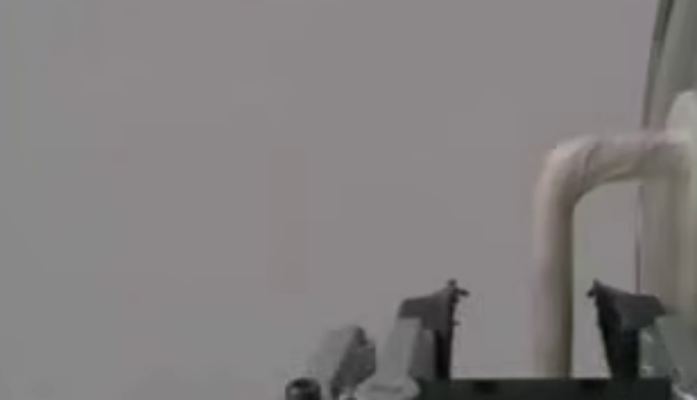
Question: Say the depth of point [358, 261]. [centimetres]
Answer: 53.9 centimetres or so.

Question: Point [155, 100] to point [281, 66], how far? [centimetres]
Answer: Around 8.8 centimetres.

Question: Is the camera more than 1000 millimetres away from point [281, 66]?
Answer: No.

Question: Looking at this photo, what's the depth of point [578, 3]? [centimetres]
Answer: That's 52.0 centimetres.

